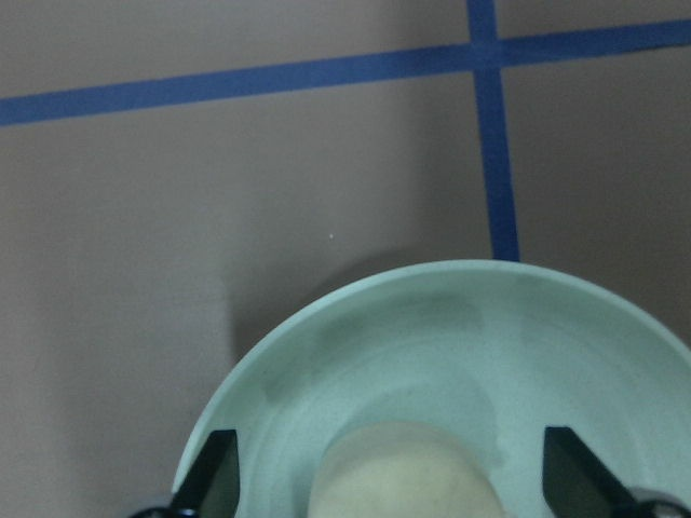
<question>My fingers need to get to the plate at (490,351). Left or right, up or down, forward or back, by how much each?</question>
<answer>right 4 cm / up 2 cm / forward 3 cm</answer>
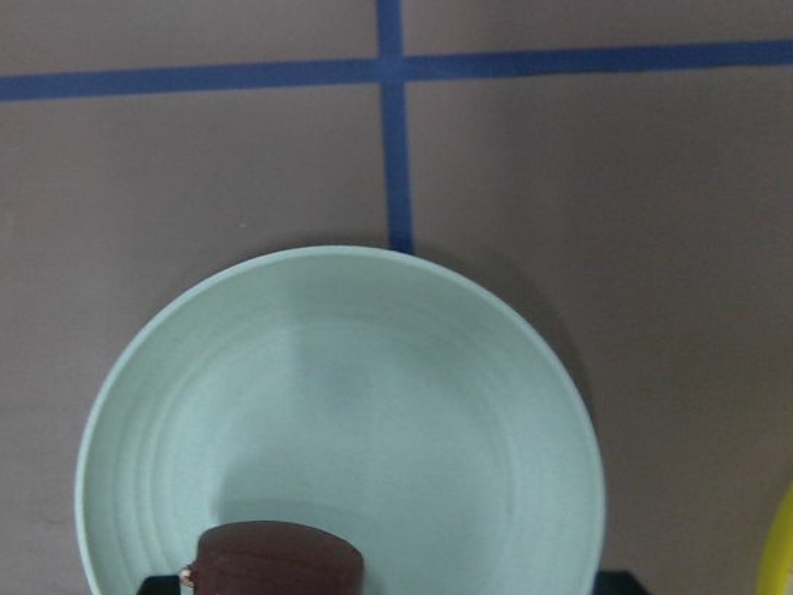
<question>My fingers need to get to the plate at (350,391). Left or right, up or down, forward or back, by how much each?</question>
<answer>left 0 cm / up 3 cm / forward 12 cm</answer>
